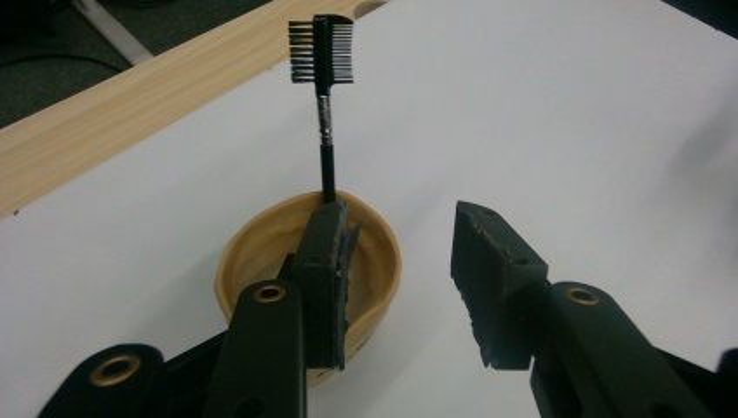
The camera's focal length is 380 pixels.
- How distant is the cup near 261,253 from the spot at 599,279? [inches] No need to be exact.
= 9
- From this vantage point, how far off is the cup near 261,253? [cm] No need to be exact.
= 18
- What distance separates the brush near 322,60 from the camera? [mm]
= 147
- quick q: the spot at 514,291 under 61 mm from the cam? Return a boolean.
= False
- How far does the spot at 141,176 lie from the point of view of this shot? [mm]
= 258
